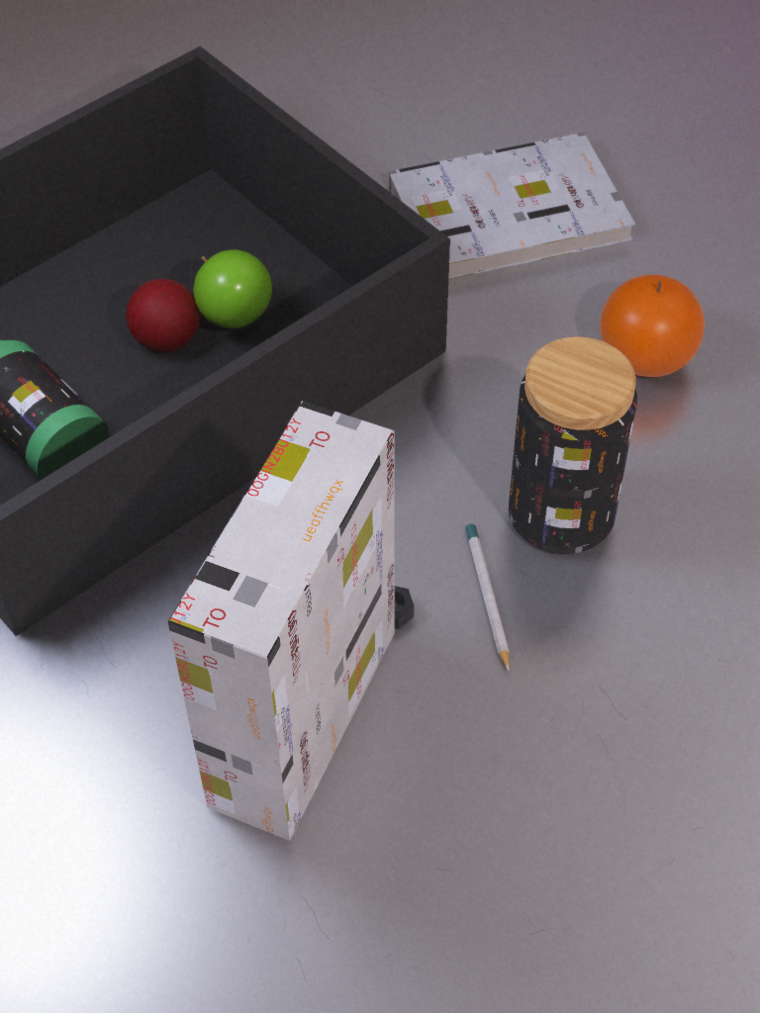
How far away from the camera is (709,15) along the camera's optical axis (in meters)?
1.493

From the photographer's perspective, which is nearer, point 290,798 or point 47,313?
point 290,798

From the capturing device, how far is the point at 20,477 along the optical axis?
3.805ft

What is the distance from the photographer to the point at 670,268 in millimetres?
1290

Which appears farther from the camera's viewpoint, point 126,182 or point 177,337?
point 126,182

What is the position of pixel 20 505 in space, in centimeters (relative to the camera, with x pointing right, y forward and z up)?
(-22.8, 99.8, 0.1)

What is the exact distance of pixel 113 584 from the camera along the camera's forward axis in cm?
110.6

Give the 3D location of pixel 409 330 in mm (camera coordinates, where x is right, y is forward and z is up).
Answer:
(22, 1180, 132)

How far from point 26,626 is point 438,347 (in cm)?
38.3

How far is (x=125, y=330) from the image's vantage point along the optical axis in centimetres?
124.8

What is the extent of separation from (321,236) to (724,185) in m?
0.357

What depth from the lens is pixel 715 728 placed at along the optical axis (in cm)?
103.3

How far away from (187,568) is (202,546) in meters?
0.021

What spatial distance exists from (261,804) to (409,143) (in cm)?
66.4

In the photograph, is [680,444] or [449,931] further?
[680,444]

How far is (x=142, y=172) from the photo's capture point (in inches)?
51.51

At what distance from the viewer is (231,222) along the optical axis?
1.322 meters
